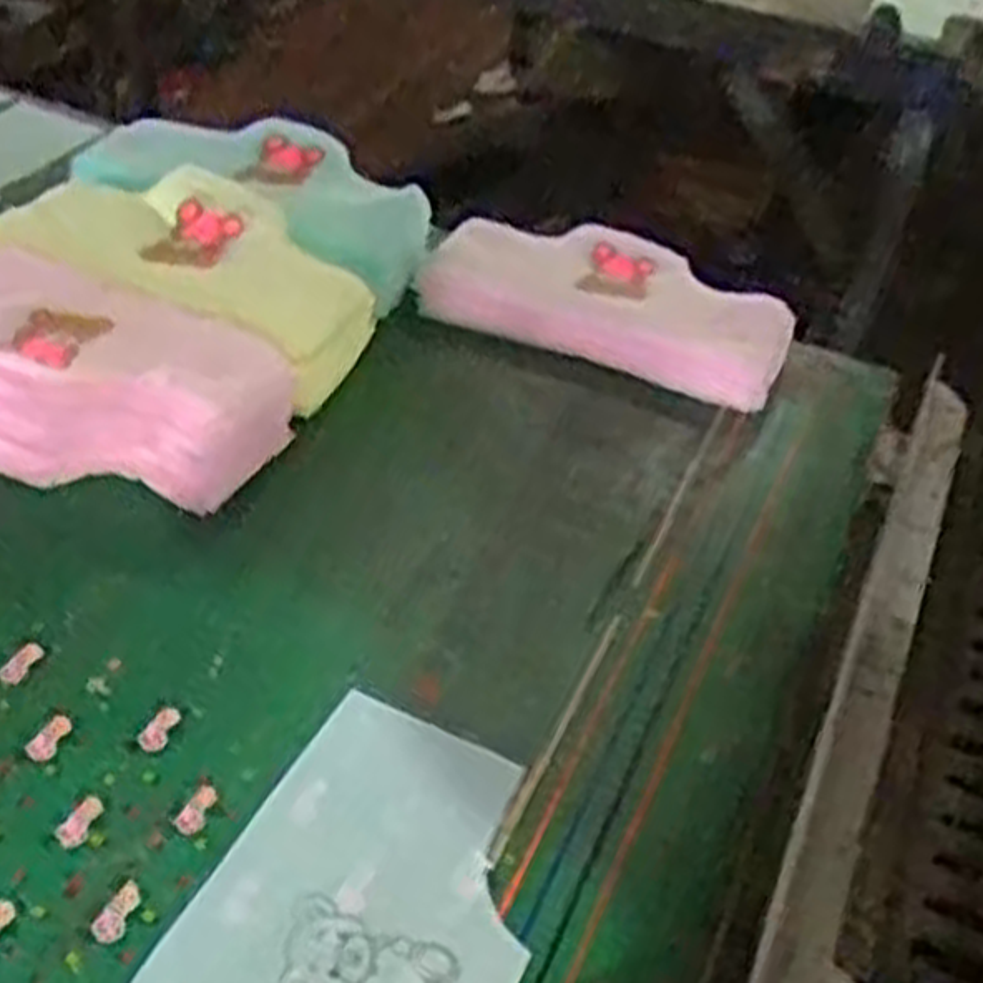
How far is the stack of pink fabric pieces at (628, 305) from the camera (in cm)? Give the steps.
Opposite edges: (434, 247), (788, 355)
True size ≈ 33.4 cm
Size in pixels = √((788 - 434)² + (355 - 247)²) = 370 px
Focal length ≈ 1310 px
Depth = focal length × true size / size in pixels = 1310 × 33.4 / 370 = 118.3 cm
